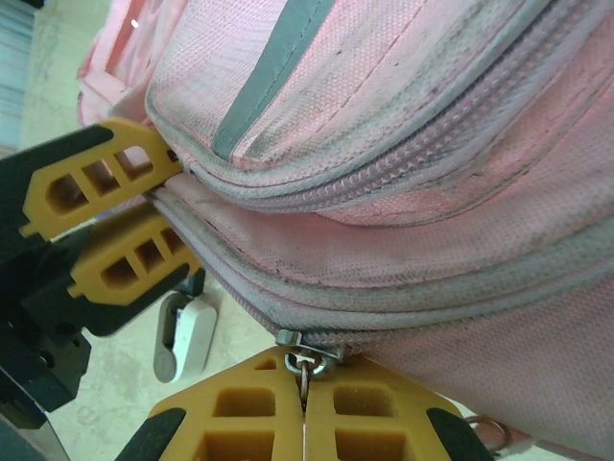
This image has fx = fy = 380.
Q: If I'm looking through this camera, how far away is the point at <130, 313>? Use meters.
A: About 0.131 m.
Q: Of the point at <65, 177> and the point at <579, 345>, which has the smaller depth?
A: The point at <579, 345>.
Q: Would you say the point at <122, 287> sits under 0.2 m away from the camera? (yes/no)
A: Yes.
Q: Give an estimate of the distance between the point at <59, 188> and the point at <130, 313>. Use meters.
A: About 0.047 m.
